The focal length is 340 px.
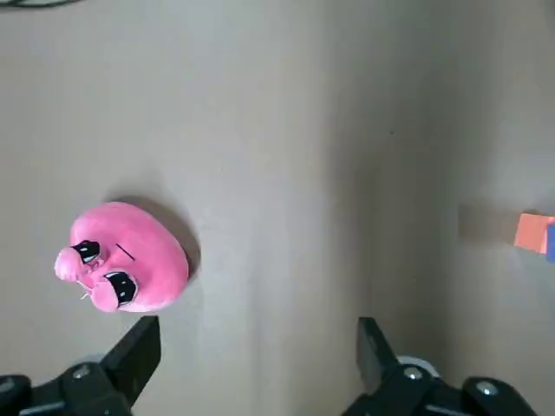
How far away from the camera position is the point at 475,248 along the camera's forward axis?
0.603 meters

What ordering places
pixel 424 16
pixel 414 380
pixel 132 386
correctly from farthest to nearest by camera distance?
pixel 424 16 > pixel 132 386 > pixel 414 380

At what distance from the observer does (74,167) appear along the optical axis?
23.38 inches

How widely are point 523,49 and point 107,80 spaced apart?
70.9 cm

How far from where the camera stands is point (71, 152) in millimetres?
591

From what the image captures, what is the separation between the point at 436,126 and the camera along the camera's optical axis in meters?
0.579

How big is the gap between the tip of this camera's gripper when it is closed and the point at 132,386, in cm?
5.9

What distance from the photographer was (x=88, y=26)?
0.566 metres

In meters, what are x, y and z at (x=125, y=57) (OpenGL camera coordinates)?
(-0.263, 0.266, -0.571)

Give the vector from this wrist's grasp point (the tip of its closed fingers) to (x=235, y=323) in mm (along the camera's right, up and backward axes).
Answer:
(-73, -156, -469)

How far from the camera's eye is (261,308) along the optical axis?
62.1 centimetres

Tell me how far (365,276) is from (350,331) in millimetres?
110

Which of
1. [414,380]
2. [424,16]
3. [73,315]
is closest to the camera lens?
[414,380]

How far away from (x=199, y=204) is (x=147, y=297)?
0.185 meters

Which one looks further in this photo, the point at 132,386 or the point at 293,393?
the point at 293,393

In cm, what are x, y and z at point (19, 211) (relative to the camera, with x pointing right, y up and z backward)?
(-47.1, 0.2, -60.5)

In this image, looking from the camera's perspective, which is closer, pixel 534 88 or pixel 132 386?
pixel 132 386

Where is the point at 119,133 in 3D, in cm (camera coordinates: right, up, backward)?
(-28.0, 13.8, -58.6)

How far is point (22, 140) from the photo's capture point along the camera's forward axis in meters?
0.589

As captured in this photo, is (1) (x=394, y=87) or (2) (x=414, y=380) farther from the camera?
(1) (x=394, y=87)

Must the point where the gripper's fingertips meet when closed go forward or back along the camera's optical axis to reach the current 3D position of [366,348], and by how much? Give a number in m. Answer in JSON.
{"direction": "back", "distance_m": 0.032}

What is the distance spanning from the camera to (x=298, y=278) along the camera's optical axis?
0.614 metres

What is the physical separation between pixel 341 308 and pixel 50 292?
542 mm

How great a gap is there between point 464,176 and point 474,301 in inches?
9.11

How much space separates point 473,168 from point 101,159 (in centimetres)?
65.6

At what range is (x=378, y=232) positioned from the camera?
602mm

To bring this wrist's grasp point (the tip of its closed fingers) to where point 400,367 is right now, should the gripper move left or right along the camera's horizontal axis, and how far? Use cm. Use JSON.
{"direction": "right", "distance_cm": 4.5}
